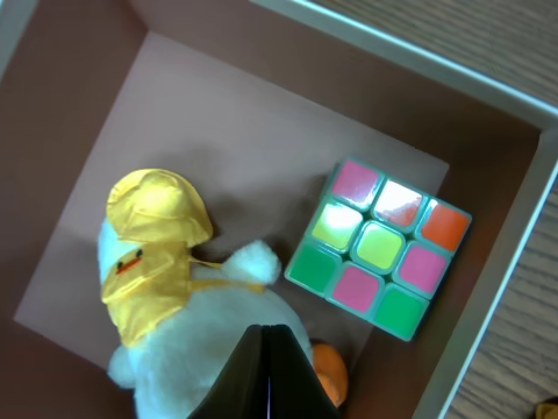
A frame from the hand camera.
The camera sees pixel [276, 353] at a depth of 8 centimeters.
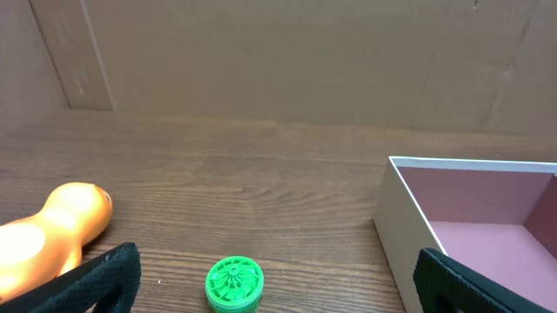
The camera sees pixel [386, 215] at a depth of 31 centimeters.
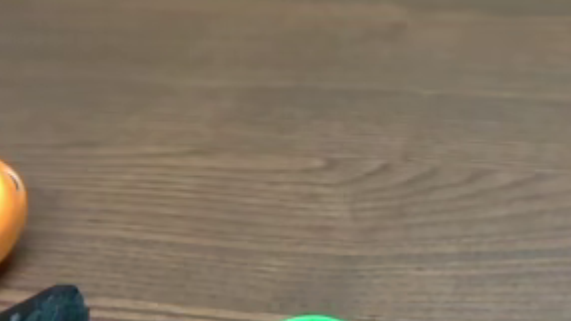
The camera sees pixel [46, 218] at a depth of 39 centimeters.
